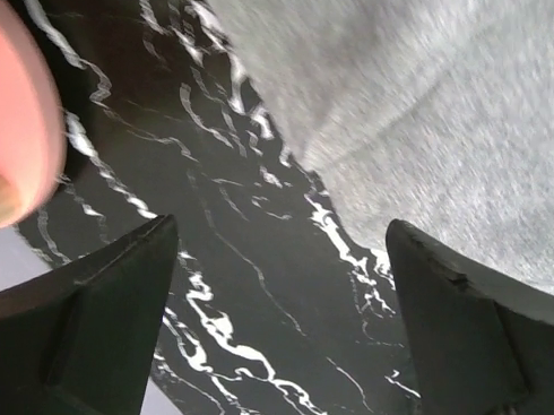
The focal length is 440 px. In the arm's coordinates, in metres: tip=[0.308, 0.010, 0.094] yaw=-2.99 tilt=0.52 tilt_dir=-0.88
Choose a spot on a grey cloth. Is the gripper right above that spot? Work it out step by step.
Grey cloth: at (442, 50)
Where the gripper would land: (331, 143)
Gap right in the image ≈ 0.047 m
Gap up in the image ≈ 0.049 m
Image right, in the arm's axes = (cos(yaw), sin(yaw)) = (cos(-2.99), sin(-2.99)) = (-0.989, -0.151)
Image up, in the arm's axes = (-sin(yaw), cos(yaw)) = (0.151, -0.989)
Move = gap right × image right + gap up × image up = 0.047 × (-0.989, -0.151) + 0.049 × (0.151, -0.989) = (-0.039, -0.056) m
New position = tip + move = (0.308, 0.010) + (-0.039, -0.056) = (0.269, -0.046) m
Length of the move = √((-0.039)² + (-0.056)²) = 0.068 m
Lined up (within 0.02 m)? 0.068 ≥ 0.02, so no
